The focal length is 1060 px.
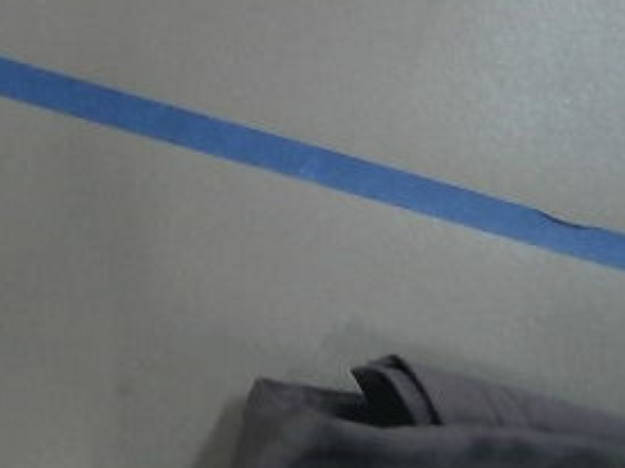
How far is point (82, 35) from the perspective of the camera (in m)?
0.27

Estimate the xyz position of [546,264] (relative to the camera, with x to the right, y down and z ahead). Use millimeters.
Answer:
(62, 8, 285)

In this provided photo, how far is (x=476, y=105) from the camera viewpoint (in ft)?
0.95

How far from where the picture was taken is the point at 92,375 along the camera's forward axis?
25.3 cm

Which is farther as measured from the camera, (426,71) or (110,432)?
(426,71)

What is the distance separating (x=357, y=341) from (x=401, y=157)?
0.05m

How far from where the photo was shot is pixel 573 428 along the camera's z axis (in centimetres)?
27.5

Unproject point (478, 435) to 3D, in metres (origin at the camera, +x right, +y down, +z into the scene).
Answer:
(0.041, 0.049, 0.268)

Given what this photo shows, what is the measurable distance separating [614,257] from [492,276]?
0.04 meters

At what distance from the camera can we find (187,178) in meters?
0.27

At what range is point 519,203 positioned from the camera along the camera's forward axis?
0.29m

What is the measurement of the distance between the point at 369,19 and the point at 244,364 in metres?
0.10

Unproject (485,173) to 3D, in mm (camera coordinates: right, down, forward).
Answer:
(47, -16, 287)

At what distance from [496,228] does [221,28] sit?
0.09m

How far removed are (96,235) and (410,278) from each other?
3.17 inches

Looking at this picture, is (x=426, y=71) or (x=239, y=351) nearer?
(x=239, y=351)

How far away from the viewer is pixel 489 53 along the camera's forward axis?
0.29 metres

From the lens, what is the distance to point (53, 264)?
257mm

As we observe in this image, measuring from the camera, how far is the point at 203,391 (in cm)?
25.8

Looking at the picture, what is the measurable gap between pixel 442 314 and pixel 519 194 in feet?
0.13
